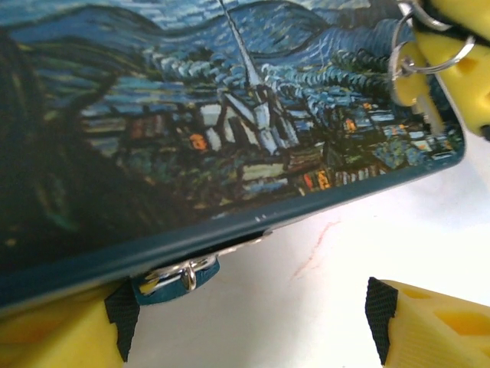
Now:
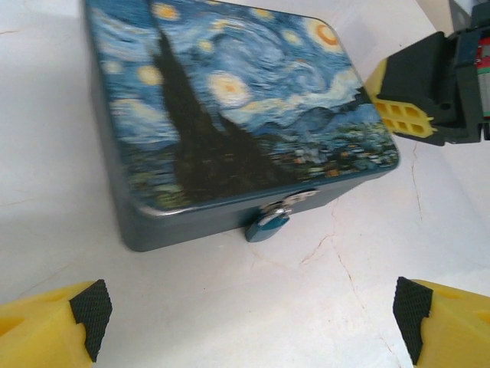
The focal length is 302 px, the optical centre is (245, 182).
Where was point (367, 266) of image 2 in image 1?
[388, 264]
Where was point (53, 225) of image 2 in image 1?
out of view
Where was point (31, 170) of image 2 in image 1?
out of view
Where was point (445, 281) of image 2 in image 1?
[481, 267]
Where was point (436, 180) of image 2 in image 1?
hidden
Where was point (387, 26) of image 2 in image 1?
out of view
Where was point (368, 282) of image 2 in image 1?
hidden
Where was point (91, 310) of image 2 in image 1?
on the gripper
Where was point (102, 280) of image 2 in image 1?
on the gripper
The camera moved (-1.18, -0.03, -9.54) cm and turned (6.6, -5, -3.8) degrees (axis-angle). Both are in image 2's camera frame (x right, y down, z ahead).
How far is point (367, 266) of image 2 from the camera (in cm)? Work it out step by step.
Same point in image 1: (388, 264)
Lens distortion: small
With the camera's turn undone = (388, 264) rotated by (-6.6, 5, 3.8) degrees = (421, 319)
Shift in x = 421 - 367 = 54 px
Pixels from centre = 421 - 245 = 176 px
Depth = (focal length · move right - pixels from centre · move ahead) / shift = (302 · (-1.18) - 176 · (-9.54)) / 54 = (-356.36 - (-1679.04)) / 54 = 1322.68 / 54 = 24.5 cm
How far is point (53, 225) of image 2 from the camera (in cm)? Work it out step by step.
Same point in image 1: out of view, so can't triangulate
Depth by eye ≈ 16.4 cm
